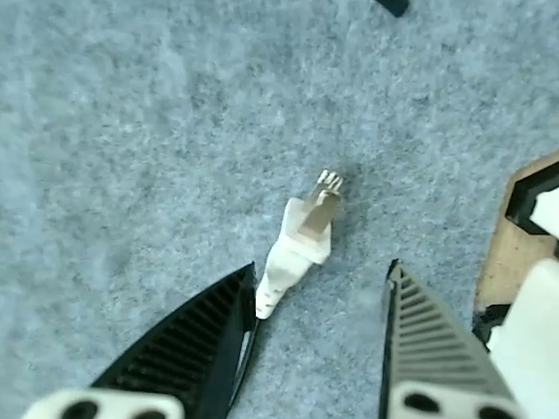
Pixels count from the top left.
Estimate the camera's range to the grey worktop near x=103, y=124. [mm] A rough figure will do. Use a full sentence.
Answer:
The camera is separated from the grey worktop near x=103, y=124 by 114 millimeters.
From the camera's point of view, is the loose two-prong plug near x=301, y=236 more than 270 millimeters away?
Answer:
No.
From this vantage point, how far off is the spot at pixel x=166, y=173? [mm] A rough figure will do. Use a full sentence.
Answer:
From the lens, the spot at pixel x=166, y=173 is about 122 millimeters away.
I'd like the distance from the camera to the spot at pixel x=391, y=362. [mm] A rough figure will do. Use a full sentence.
Answer:
The range from the camera to the spot at pixel x=391, y=362 is 86 millimeters.
What is the depth value of the spot at pixel x=247, y=311? [mm] A rough figure will do. Use a full sentence.
Answer:
The camera sees the spot at pixel x=247, y=311 at a depth of 120 millimeters.
distance from camera to the spot at pixel x=536, y=65? [mm] A rough figure will do. Use a full sentence.
Answer:
As far as I can tell, the spot at pixel x=536, y=65 is 118 millimeters from the camera.
Less than 77 millimeters from the camera: is that where the spot at pixel x=548, y=161 is?
Answer:
No.
